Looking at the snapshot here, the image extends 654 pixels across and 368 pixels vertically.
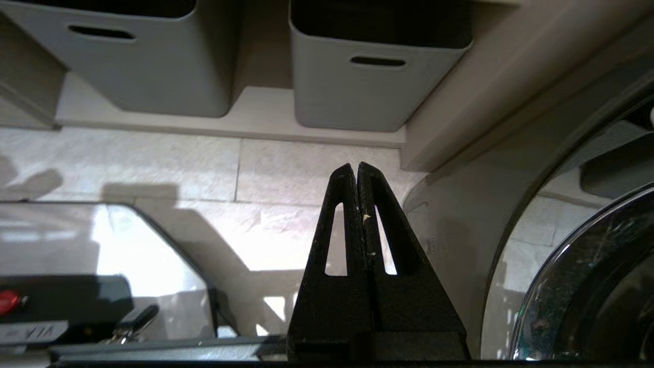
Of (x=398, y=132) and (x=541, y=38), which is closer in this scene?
(x=541, y=38)

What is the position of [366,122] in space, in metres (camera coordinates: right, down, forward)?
(0.076, -0.129, 0.679)

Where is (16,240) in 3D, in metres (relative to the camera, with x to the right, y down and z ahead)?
(-0.384, 0.068, 0.401)

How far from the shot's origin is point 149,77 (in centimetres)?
54.7

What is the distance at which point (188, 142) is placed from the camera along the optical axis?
71.6 cm

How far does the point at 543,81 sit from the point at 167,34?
470mm

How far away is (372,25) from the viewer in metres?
0.661

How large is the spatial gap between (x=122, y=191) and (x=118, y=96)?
19.1 cm

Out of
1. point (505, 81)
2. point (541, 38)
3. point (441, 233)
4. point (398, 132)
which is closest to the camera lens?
point (541, 38)

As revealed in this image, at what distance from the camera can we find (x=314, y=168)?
2.382ft

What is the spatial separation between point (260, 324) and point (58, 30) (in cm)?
56.5

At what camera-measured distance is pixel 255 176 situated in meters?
0.710

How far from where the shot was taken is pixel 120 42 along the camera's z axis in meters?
0.461

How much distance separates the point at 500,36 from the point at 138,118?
669 millimetres

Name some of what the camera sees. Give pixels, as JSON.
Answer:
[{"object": "round glass door", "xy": [587, 286]}]

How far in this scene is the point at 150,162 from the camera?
696 mm

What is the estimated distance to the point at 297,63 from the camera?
1.613 ft

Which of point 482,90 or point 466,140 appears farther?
point 466,140
